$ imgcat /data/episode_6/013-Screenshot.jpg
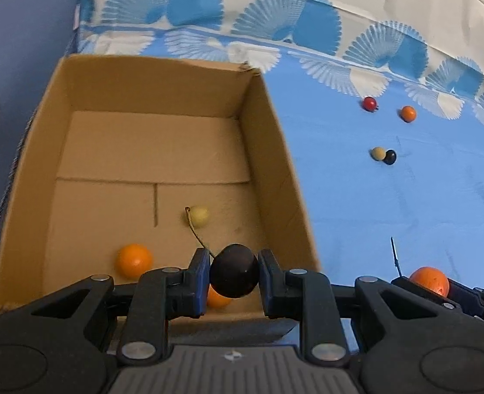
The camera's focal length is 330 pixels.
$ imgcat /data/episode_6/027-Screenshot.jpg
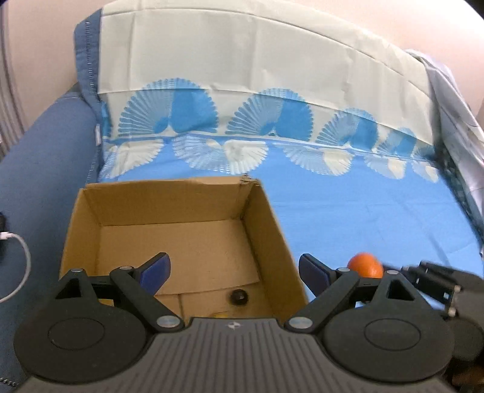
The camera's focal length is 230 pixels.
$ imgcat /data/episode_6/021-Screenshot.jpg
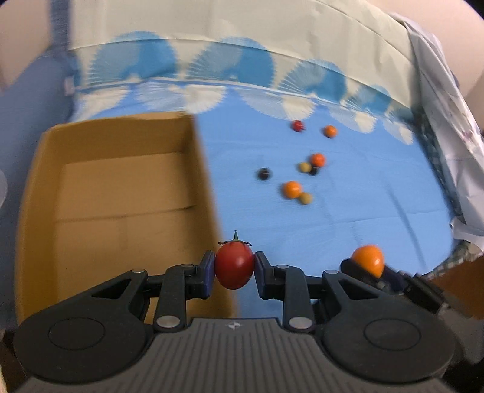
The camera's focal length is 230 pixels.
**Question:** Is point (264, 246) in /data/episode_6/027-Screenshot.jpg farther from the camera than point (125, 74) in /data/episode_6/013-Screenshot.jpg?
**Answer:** no

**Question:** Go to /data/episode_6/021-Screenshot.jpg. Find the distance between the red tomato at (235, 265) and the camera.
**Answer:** about 12.9 cm

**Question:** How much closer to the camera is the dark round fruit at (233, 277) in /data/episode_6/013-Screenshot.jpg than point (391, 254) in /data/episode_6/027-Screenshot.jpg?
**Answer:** 30.6 cm

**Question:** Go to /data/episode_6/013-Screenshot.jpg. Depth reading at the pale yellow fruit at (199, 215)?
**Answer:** about 38.1 cm

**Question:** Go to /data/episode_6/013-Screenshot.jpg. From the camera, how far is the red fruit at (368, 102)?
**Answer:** about 64.4 cm

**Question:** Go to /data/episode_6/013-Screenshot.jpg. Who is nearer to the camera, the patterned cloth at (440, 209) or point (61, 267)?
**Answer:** point (61, 267)

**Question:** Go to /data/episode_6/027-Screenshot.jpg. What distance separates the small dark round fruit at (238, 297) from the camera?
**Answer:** about 30.7 cm

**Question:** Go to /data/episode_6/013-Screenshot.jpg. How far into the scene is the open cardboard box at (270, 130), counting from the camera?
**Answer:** about 39.7 cm

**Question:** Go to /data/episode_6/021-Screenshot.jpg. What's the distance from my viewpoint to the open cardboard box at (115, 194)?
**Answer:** about 36.6 cm

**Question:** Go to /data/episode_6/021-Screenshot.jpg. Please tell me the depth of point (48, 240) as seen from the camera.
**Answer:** about 27.7 cm

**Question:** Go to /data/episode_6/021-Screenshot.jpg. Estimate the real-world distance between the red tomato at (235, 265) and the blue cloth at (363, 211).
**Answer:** about 48.9 cm

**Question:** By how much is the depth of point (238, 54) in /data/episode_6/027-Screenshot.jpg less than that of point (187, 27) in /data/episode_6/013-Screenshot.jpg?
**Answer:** 16.6 cm

